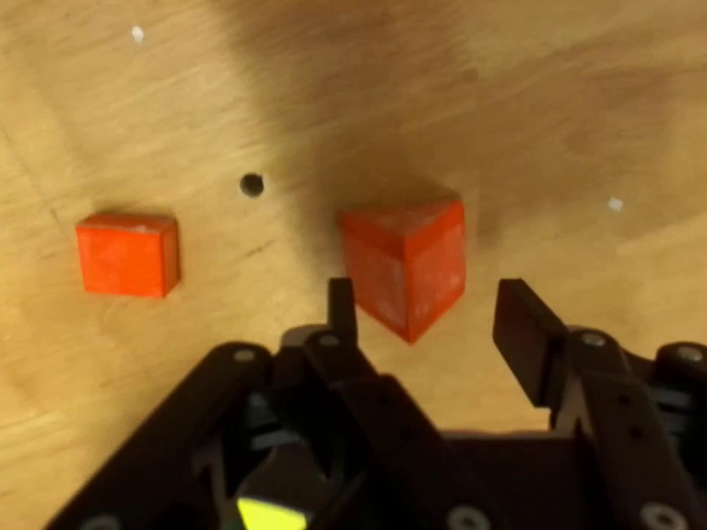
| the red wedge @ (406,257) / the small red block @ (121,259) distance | 4.2 in. |
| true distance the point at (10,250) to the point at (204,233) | 3.2 in. |
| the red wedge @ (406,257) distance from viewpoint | 6.7 in. |
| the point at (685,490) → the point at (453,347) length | 6.1 in. |
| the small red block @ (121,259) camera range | 7.8 in. |
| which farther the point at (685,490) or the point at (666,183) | The point at (666,183). |
